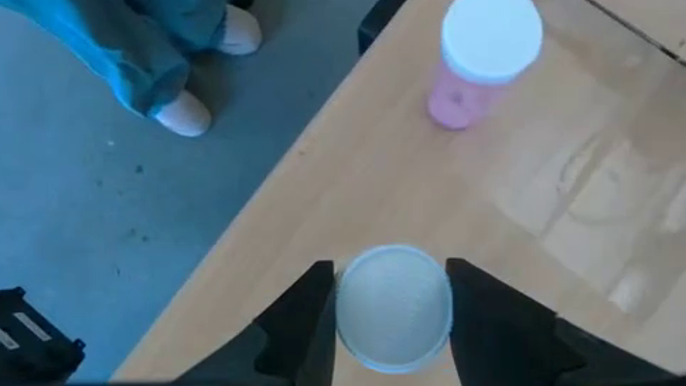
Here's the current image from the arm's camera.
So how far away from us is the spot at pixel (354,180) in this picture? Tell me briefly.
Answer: Close to 17.6 cm.
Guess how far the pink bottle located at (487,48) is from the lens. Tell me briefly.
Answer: 11.6 cm or so.
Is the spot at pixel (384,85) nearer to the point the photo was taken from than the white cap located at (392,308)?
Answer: no
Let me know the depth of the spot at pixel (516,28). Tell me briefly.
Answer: Roughly 11.6 cm from the viewpoint.
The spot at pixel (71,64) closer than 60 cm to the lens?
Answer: no
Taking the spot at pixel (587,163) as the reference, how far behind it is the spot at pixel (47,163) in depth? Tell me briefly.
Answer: About 100.5 cm further away.
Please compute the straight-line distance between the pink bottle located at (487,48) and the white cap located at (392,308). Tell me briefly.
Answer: 7.1 cm
